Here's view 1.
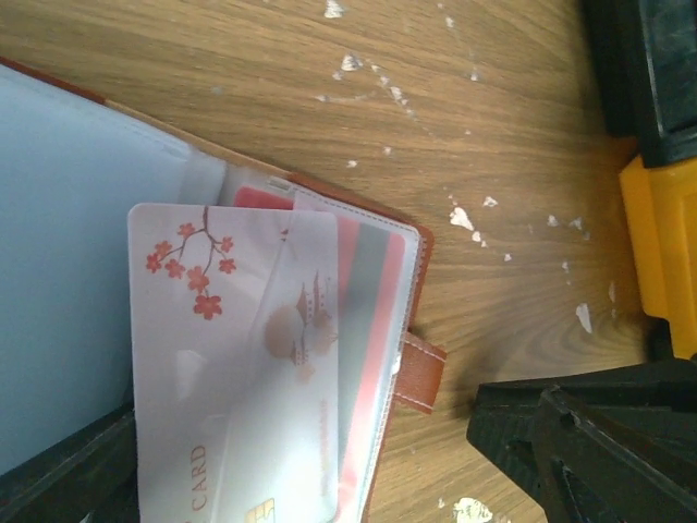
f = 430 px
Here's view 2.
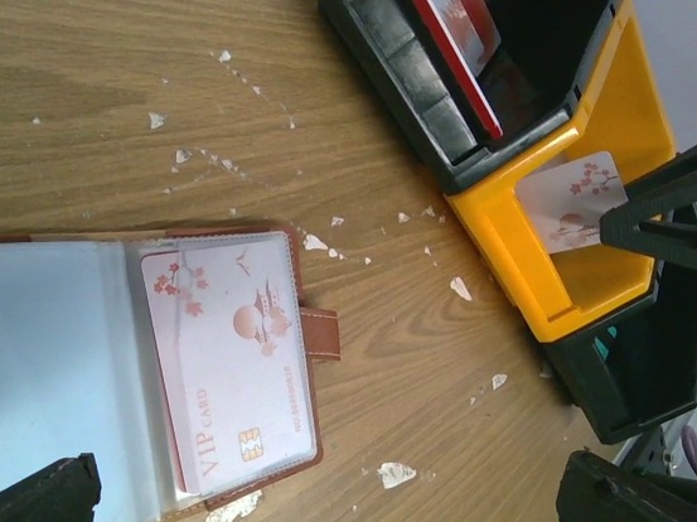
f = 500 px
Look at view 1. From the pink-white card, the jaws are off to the right as seen in the photo.
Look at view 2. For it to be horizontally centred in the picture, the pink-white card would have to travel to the right.
